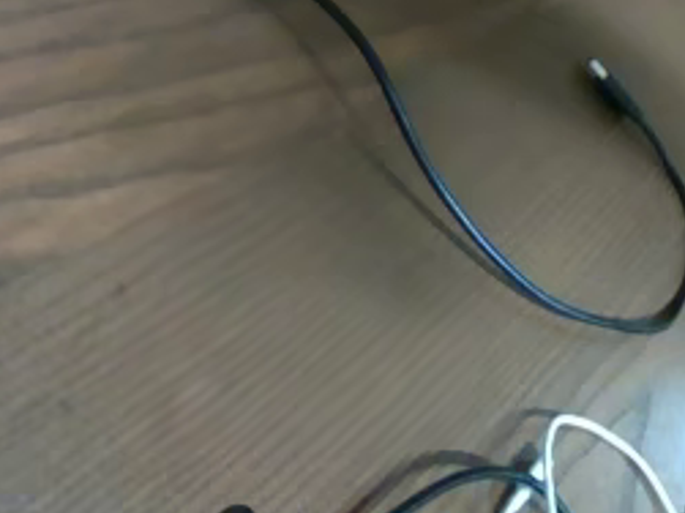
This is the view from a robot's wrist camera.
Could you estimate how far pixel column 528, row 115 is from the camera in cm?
Pixel column 528, row 115 sits about 43.2cm away.

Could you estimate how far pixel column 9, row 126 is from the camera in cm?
Pixel column 9, row 126 sits about 27.4cm away.

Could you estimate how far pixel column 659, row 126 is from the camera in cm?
Pixel column 659, row 126 sits about 50.7cm away.

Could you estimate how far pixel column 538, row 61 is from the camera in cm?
Pixel column 538, row 61 sits about 45.6cm away.

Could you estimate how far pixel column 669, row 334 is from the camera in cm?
Pixel column 669, row 334 sits about 43.2cm away.

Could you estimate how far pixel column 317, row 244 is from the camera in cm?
Pixel column 317, row 244 sits about 32.3cm away.

